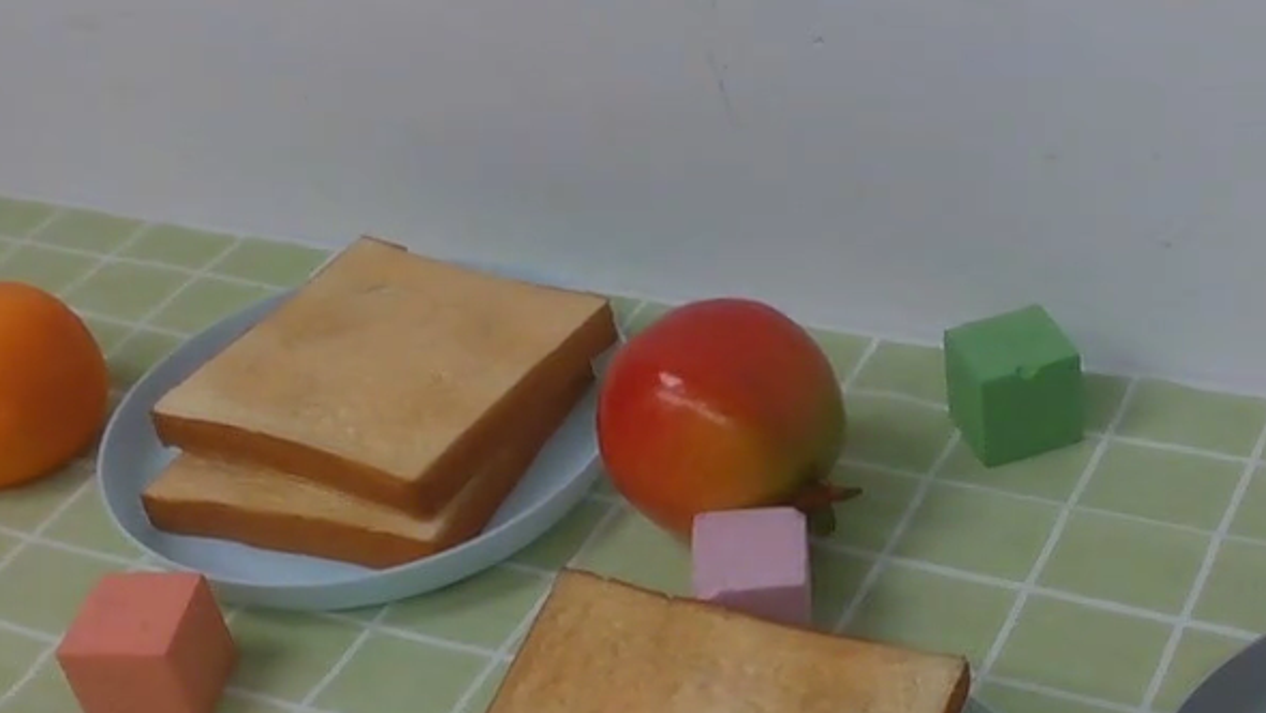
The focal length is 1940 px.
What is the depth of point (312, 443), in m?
0.64
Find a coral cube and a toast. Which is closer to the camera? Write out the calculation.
Coral cube: pixel (144, 651), depth ≈ 57.6 cm
Toast: pixel (374, 387), depth ≈ 65.9 cm
Compare the depths: 57.6 < 65.9
Closer: coral cube
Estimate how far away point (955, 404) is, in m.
0.65
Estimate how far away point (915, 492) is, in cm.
63.6
